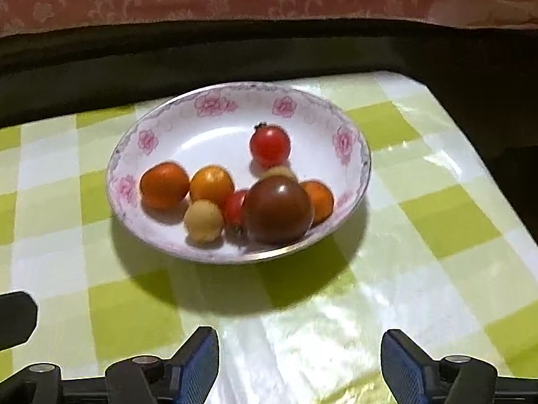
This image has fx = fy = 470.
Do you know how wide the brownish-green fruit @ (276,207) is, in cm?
roughly 4.0 cm
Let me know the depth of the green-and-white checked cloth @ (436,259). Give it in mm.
Approximately 296 mm.
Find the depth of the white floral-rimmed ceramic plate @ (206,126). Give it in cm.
Close to 36.5 cm.
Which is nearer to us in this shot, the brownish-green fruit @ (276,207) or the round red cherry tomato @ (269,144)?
The brownish-green fruit is nearer the lens.
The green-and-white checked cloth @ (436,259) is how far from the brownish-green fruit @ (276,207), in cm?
Close to 11.2 cm.
